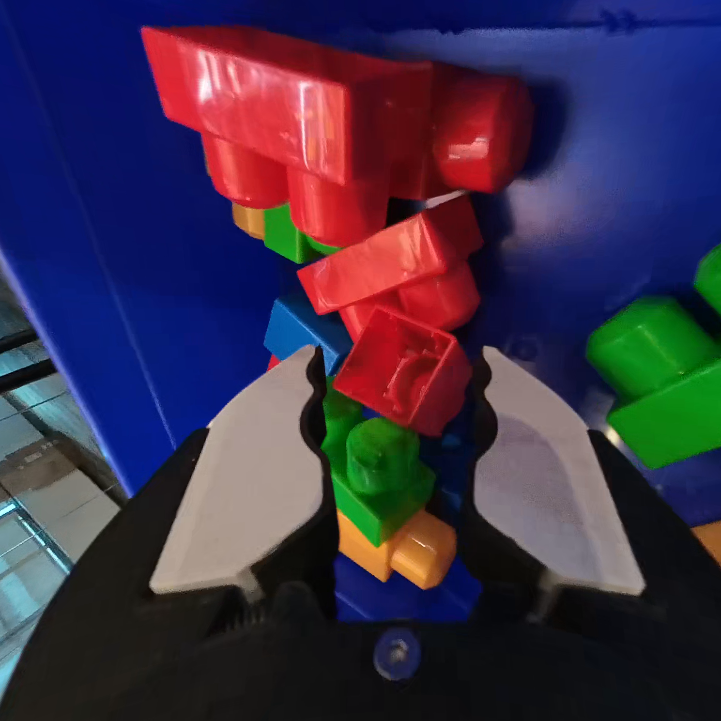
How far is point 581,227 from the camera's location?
0.377ft

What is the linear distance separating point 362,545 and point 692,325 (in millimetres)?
136

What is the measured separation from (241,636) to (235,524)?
0.85 inches

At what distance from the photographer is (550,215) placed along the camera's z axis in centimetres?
11.9

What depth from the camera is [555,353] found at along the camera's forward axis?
0.136 metres

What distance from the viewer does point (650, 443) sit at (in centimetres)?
9.5

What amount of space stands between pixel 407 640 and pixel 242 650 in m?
0.021

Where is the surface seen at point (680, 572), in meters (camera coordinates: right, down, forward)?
(0.051, 0.034, 0.055)

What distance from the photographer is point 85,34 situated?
12.7 centimetres

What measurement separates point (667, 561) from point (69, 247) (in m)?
0.183

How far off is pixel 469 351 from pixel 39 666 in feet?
0.473

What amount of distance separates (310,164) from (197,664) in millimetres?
91

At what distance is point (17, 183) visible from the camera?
130mm

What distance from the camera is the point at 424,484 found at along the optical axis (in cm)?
14.8

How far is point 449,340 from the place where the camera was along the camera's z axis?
0.122 metres

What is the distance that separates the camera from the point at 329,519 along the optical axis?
2.83 inches

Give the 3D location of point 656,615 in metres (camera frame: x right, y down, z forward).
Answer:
(0.043, 0.037, 0.050)

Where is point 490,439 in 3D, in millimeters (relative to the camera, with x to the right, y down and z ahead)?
(32, 19, 90)
